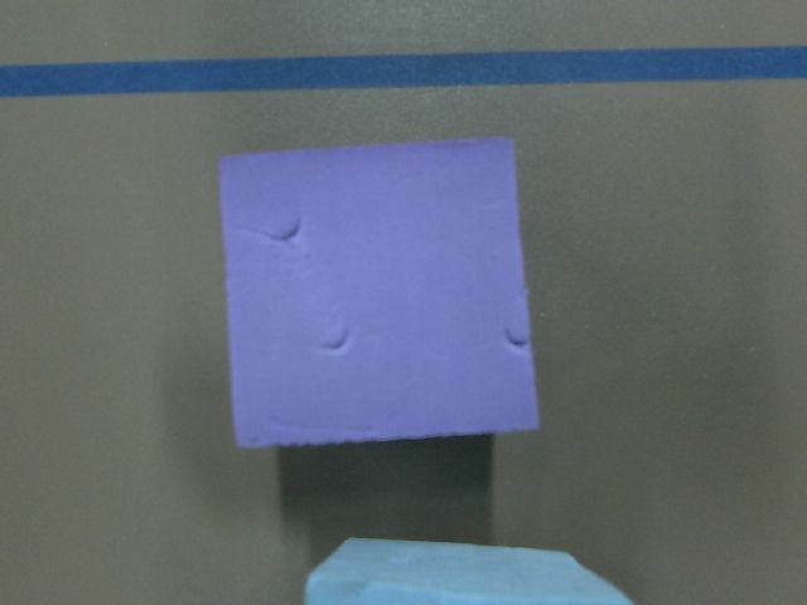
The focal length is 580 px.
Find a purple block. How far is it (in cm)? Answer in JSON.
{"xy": [376, 290], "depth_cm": 11.5}
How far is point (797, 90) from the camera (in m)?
0.175
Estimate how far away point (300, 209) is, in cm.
11.6
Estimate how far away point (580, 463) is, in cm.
17.3
